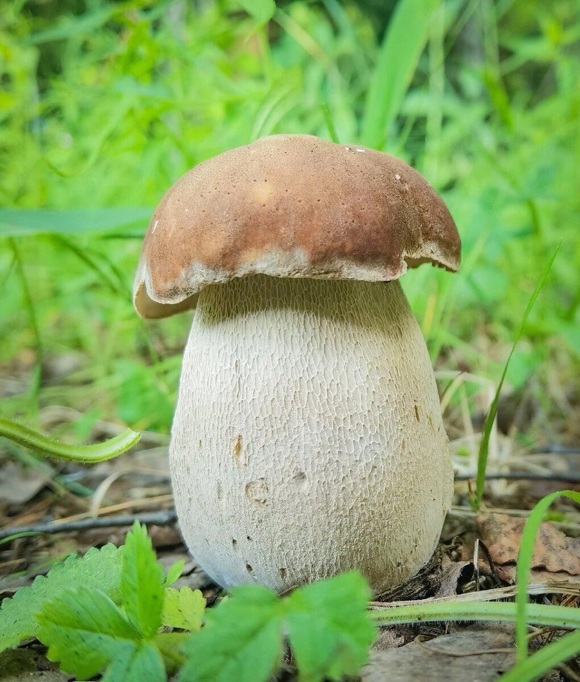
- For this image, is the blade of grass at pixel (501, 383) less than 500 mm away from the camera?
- yes
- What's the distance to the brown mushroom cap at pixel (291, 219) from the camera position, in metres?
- 0.19 m
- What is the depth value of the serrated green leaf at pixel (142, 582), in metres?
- 0.17 m
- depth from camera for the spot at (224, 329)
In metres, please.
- 0.22 m
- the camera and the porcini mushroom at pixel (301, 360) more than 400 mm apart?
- no
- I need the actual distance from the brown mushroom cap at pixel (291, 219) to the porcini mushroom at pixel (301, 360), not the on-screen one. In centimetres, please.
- 4 cm
